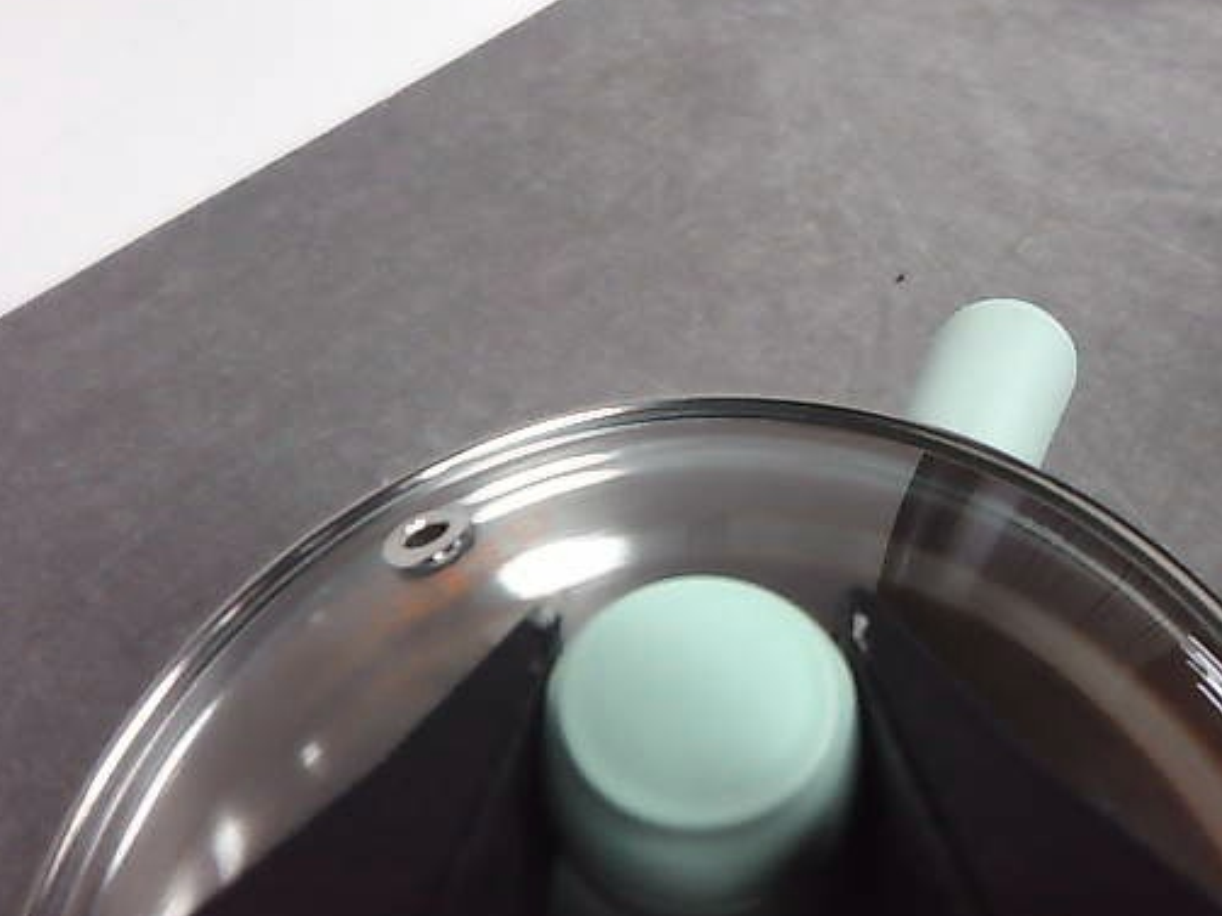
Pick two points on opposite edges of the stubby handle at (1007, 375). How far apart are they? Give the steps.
Physical size: about 3.2 cm
Edges: (928, 346), (1069, 398)
Size in the image = sqrt((1069 - 928)^2 + (398 - 346)^2) = 150 px
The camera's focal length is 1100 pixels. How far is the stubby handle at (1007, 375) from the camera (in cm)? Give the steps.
Depth = focal length * physical size / size in the image = 1100 * 3.2 / 150 = 23.5 cm
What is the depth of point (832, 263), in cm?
45.2
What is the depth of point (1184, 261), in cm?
44.4
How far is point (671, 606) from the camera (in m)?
0.112
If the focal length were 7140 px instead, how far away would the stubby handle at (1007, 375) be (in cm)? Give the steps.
Depth = focal length * physical size / size in the image = 7140 * 3.2 / 150 = 152.3 cm
